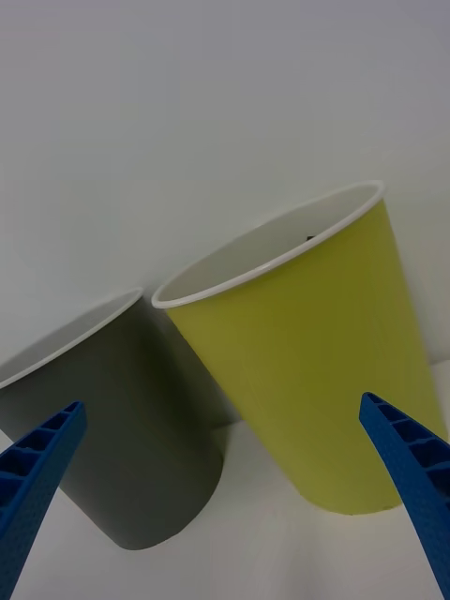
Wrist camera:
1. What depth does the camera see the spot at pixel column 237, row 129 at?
Roughly 14.3 in from the viewpoint.
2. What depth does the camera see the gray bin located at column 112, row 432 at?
Roughly 13.7 in from the viewpoint.
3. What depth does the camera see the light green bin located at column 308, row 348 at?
Roughly 9.5 in from the viewpoint.
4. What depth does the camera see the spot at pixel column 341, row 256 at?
Roughly 8.7 in from the viewpoint.
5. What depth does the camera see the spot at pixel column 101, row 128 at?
Roughly 15.2 in from the viewpoint.
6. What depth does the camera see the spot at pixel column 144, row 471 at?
Roughly 14.3 in from the viewpoint.
